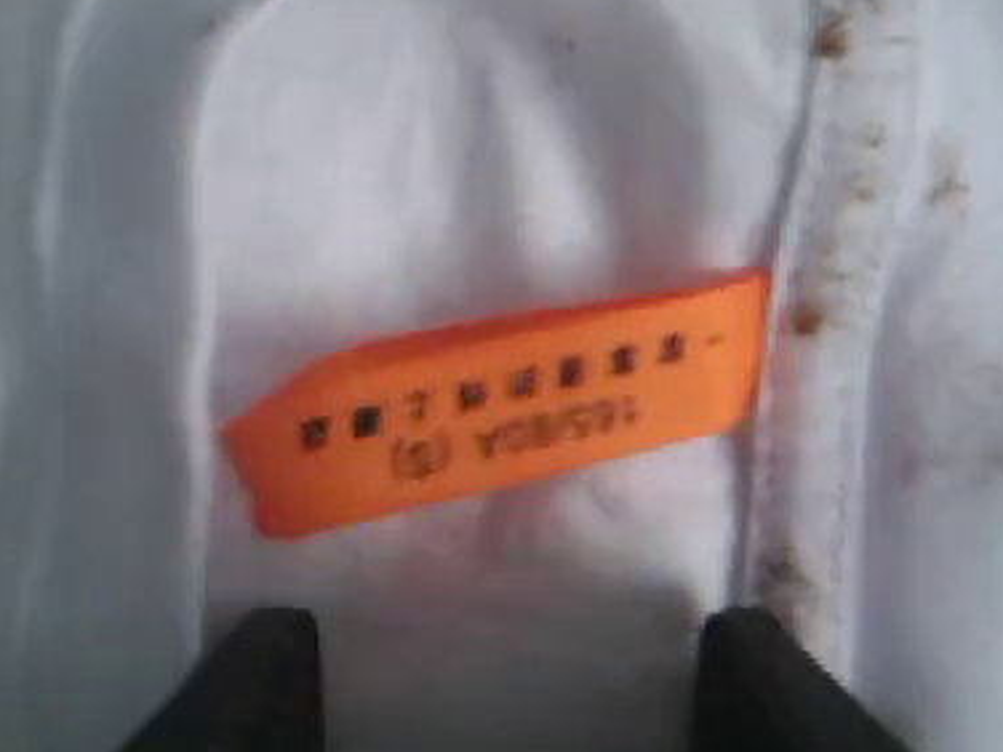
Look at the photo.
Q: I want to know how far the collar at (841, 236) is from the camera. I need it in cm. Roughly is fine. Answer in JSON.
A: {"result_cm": 12}
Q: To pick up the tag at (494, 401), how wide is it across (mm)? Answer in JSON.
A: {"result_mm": 15}
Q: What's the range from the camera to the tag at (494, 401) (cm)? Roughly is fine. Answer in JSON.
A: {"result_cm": 11}
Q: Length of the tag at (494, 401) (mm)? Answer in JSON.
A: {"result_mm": 50}
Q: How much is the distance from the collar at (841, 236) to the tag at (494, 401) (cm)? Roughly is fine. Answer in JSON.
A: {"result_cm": 4}
